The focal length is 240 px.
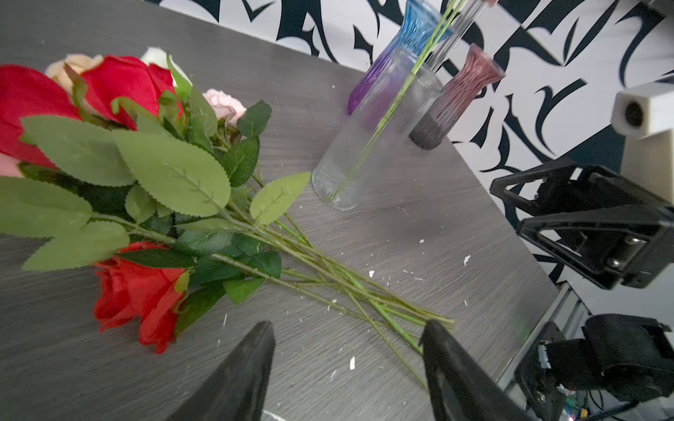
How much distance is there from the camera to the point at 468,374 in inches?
2.57

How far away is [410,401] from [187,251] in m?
0.277

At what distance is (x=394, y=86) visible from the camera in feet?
0.832

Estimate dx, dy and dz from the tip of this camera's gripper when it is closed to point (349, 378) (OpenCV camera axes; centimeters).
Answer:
(0.5, 12.3, 15.4)

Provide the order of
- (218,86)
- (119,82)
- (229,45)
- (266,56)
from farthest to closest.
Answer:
(266,56) → (229,45) → (218,86) → (119,82)

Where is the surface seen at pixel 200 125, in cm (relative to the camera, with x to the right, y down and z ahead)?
(-13.0, -6.4, 21.0)

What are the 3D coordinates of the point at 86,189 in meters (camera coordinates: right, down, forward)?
(-0.185, -0.007, 0.168)

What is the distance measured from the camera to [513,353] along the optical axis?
383 millimetres

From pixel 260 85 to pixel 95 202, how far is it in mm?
331

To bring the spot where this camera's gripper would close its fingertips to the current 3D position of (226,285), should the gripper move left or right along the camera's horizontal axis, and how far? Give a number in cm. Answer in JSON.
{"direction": "left", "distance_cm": 10.1}

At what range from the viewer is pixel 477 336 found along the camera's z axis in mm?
366

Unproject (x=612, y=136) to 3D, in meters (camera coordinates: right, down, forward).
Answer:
(0.600, -0.136, 0.527)

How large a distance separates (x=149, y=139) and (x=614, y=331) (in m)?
0.559

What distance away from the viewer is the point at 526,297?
0.488 metres

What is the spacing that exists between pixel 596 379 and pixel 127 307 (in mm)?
554

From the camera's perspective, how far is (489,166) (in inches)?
28.85

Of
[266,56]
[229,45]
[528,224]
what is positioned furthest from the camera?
[266,56]

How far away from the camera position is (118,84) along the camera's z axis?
0.165 m

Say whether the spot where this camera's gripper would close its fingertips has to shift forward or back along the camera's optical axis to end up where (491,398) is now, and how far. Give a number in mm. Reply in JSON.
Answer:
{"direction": "back", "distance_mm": 36}

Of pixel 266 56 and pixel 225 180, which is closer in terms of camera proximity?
pixel 225 180

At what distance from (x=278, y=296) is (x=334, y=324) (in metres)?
0.072

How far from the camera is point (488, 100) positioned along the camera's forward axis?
28.32 inches

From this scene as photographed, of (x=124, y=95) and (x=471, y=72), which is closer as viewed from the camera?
(x=124, y=95)

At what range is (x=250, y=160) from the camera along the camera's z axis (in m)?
0.200

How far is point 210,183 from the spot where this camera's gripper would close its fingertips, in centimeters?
13.2

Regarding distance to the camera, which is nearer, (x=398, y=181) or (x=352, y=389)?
(x=352, y=389)

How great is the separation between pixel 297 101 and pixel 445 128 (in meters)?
0.364
